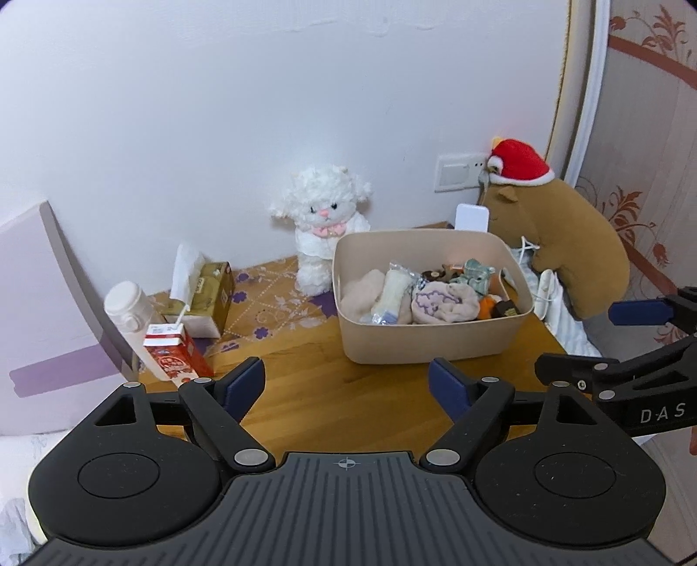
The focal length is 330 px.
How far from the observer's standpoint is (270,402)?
17.86 inches

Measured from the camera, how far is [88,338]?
1.627 ft

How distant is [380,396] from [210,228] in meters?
0.43

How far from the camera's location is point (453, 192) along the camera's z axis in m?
0.74

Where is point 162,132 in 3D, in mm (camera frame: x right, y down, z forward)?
(-302, -250, 429)

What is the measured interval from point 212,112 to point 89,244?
353 mm

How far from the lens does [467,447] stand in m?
0.06

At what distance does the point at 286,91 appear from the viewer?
46.4cm

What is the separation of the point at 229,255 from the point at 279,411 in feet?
1.14

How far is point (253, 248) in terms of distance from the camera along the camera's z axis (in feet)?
2.14

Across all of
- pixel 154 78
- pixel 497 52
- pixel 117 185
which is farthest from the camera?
pixel 497 52

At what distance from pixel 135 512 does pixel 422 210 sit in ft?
2.54

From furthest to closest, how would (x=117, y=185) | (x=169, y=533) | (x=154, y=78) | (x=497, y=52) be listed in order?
(x=497, y=52) > (x=117, y=185) > (x=154, y=78) > (x=169, y=533)

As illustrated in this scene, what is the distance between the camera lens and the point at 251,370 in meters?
0.13

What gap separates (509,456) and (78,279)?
76.1 centimetres

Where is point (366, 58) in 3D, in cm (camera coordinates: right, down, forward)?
(3.4, -39.3, 46.3)

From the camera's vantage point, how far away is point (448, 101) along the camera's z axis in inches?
22.40

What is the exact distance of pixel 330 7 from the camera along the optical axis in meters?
0.38

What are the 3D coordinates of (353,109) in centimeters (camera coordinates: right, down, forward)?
(1.1, -31.7, 52.6)

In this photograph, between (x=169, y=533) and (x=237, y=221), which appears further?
(x=237, y=221)

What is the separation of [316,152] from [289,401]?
1.412 feet

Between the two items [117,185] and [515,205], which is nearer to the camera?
[117,185]

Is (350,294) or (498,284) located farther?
(498,284)
